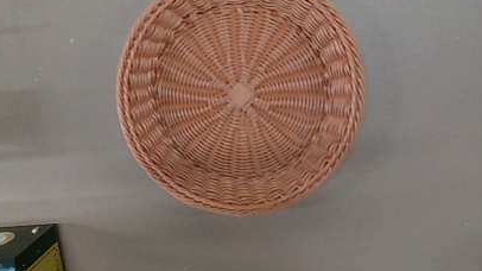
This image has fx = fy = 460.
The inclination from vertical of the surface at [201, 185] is 30°.
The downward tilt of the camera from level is 80°.
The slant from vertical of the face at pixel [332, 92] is 41°.
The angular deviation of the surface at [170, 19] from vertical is 31°.
